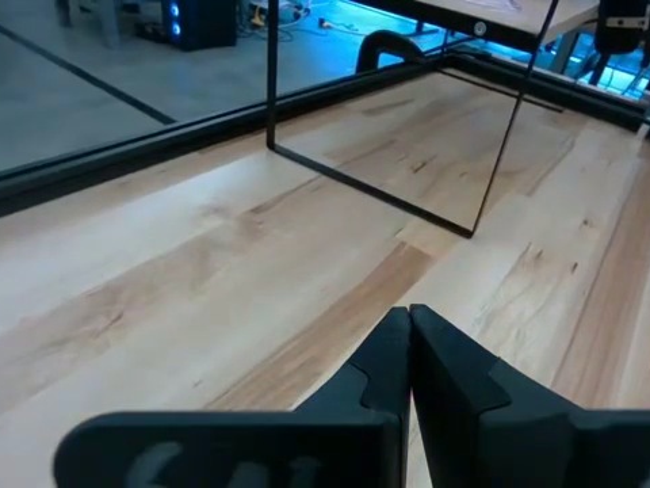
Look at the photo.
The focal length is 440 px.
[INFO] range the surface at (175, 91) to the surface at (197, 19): 0.86 metres
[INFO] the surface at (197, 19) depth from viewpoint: 3.12 metres
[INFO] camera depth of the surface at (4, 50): 2.73 metres
